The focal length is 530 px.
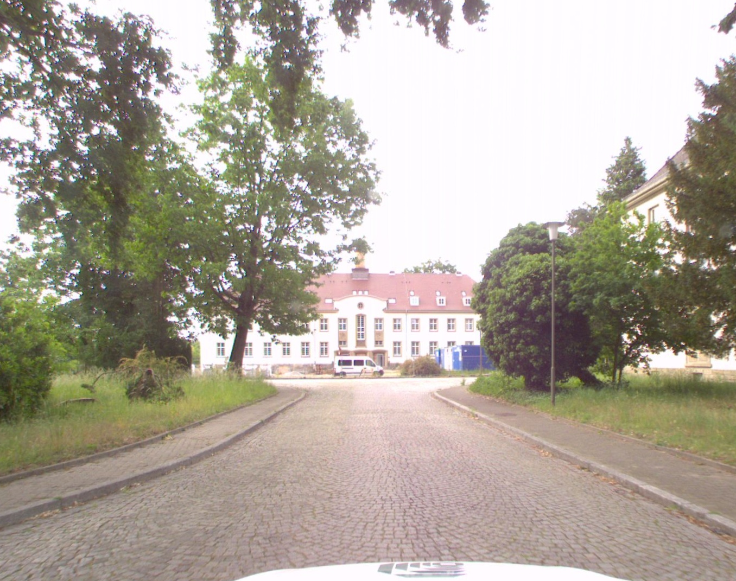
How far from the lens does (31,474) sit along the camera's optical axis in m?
7.31

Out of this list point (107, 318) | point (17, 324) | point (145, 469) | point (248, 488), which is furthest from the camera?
point (107, 318)

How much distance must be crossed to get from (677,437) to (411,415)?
7695mm

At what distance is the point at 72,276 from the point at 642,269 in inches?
1372

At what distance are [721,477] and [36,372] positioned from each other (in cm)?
1516

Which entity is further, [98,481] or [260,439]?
[260,439]

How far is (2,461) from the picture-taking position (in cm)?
751

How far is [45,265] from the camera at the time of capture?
37.6 metres

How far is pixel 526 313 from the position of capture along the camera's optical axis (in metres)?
18.2

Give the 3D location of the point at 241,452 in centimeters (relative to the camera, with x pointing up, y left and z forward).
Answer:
(-300, 232, 974)

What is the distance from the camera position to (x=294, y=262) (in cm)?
3137

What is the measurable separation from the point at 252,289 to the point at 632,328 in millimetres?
19233

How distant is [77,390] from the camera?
19.3m

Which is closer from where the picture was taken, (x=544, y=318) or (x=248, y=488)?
(x=248, y=488)

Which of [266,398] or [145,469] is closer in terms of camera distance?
[145,469]

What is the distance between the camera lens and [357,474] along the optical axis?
7079 mm

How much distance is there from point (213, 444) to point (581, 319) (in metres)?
14.8

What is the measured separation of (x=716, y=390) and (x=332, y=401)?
1447 cm

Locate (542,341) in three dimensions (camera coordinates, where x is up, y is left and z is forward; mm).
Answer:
(-1734, -6055, 17561)

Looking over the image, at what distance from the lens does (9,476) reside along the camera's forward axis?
7.20 meters

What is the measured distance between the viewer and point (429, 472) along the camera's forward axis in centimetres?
709

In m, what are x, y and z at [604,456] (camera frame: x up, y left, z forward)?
(-2.69, -3.90, 8.07)

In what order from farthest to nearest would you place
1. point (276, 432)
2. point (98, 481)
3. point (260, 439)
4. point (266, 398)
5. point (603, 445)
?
point (266, 398) → point (276, 432) → point (260, 439) → point (603, 445) → point (98, 481)
